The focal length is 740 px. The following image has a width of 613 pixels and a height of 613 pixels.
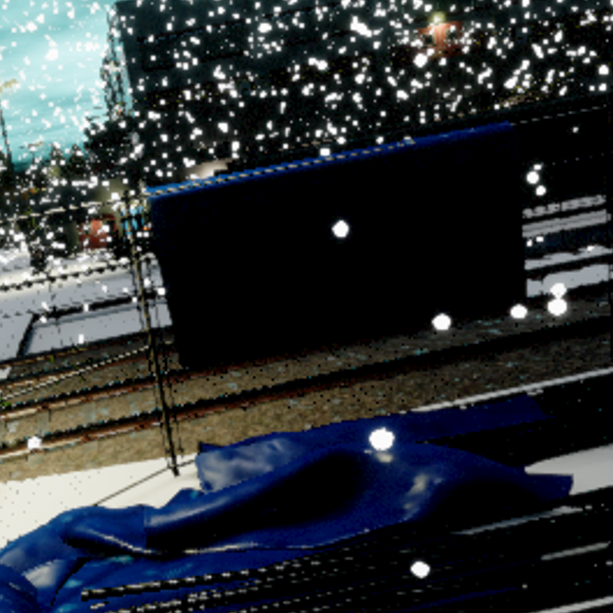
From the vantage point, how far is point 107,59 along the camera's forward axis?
184 ft

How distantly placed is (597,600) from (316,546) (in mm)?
1940

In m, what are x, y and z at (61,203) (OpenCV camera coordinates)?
(-18.62, -7.79, 54.35)

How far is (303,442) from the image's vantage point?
25.6ft

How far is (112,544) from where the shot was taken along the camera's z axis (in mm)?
6211

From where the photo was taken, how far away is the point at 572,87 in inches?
1889

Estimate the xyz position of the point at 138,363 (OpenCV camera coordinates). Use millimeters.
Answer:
(-3199, 1080, 13581)

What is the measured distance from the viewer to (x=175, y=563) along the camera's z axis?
5905 millimetres

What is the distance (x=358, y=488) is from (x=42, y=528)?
9.83 ft

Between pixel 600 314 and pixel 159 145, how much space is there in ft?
131

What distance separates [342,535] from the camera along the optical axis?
610 cm

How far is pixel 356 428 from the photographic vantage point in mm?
8115

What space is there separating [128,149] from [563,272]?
45194 mm

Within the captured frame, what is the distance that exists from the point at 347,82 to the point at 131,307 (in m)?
28.5

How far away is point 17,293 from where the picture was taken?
110ft

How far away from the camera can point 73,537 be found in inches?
253

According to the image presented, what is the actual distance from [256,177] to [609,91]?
18.2 metres

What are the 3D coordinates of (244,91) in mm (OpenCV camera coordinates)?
(-4438, -13647, 49668)
